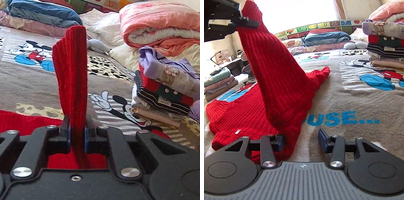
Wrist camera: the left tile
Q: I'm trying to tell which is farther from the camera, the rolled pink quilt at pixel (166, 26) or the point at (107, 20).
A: Farther: the point at (107, 20)
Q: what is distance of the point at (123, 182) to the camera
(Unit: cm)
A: Somewhere near 6.1 centimeters.
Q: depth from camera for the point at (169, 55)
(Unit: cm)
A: Close to 90.1 centimeters.
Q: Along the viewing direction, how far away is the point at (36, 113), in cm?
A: 41.8 centimeters or so.
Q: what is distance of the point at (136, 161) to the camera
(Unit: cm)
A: Approximately 7.2 centimeters.
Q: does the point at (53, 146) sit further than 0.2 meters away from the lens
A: No.
